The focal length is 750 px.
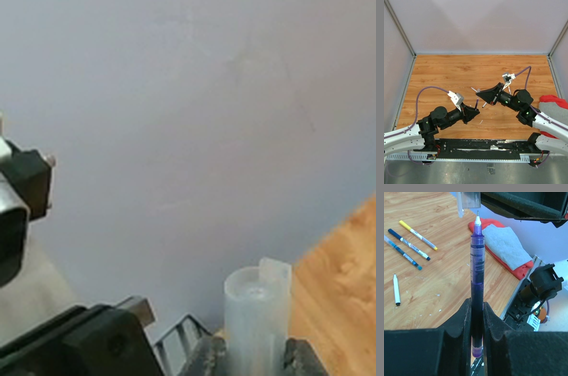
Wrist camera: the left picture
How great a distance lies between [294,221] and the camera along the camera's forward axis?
2.651ft

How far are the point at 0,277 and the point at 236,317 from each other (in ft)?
0.37

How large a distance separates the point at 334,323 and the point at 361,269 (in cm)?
6.0

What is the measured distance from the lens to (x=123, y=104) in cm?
73.2

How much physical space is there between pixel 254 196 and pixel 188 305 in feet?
0.47

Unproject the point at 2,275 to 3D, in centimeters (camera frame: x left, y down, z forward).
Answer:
(5.4, 2.6, 22.5)

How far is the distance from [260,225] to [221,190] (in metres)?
0.06

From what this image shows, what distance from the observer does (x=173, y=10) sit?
0.71 m

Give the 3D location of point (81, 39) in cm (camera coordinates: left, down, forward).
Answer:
(9.5, -13.3, 70.5)

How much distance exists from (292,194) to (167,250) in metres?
0.14

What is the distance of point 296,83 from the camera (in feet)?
2.48

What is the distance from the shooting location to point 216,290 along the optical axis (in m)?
0.82

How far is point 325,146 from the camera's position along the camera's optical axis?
78.6cm

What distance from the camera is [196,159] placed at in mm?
765

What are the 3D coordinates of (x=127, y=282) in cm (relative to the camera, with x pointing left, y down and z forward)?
(6.3, 10.2, 79.7)

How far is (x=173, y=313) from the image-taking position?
32.24 inches

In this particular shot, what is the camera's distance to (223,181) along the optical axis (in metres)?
0.78

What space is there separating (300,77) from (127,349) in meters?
0.57
